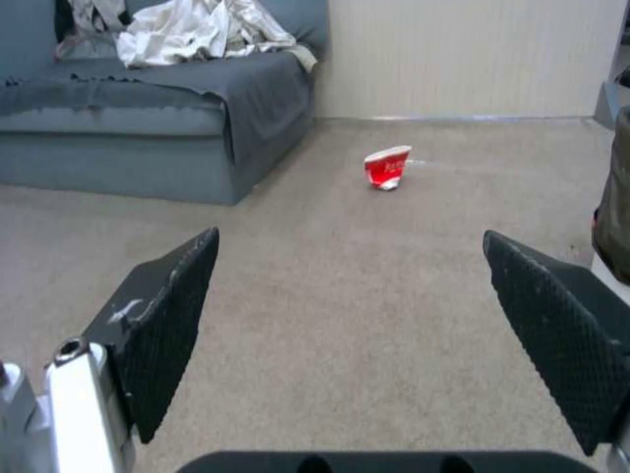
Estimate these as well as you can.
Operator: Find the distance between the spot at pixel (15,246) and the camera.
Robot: 81.1 cm
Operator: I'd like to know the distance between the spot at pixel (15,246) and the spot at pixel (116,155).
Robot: 30.9 cm
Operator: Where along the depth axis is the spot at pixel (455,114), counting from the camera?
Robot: 136.3 cm
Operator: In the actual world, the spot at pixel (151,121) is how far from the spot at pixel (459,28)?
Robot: 114.8 cm
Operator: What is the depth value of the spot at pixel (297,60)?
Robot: 117.8 cm
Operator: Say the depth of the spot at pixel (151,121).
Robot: 88.4 cm
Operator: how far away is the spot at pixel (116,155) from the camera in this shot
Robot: 98.0 cm
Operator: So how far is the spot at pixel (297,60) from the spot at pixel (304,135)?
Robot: 23.4 cm
